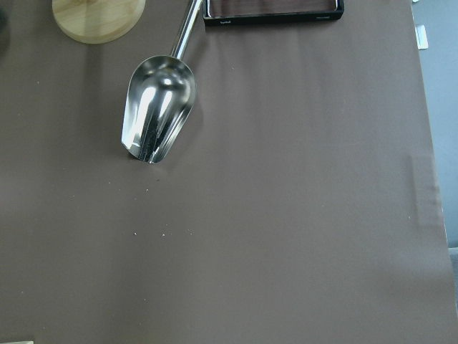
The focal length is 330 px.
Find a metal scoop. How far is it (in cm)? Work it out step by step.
Pixel: (162, 89)
Edges: (134, 72), (195, 86)
Apparent size = sqrt((195 - 134)^2 + (86 - 72)^2) = 63 px
True size: about 8.8 cm
Depth = focal length * true size / apparent size = 330 * 8.8 / 63 = 46.1 cm
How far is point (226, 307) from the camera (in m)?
0.43
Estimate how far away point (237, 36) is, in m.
0.51
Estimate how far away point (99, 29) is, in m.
0.51
